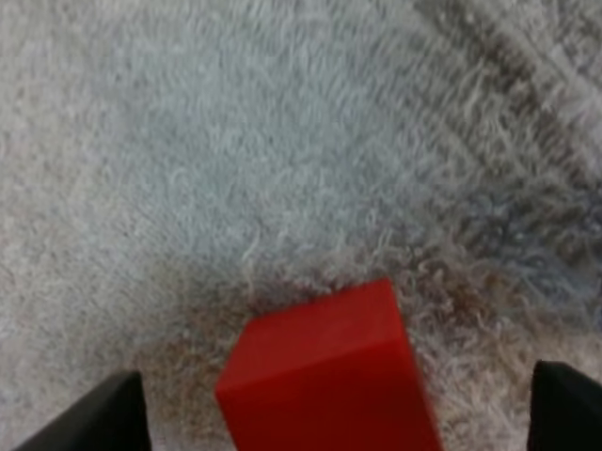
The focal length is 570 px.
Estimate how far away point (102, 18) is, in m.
0.129
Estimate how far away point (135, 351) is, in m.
0.150
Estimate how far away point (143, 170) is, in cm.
13.7
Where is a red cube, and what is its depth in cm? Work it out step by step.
Location: (321, 375)
Edge pixels: (226, 420), (414, 364)
Span in pixels = √((414 - 226)² + (420 - 364)²) = 196 px
Physical span ≈ 3.7 cm
Depth = focal length · physical span / span in pixels = 570 · 3.7 / 196 = 10.8 cm
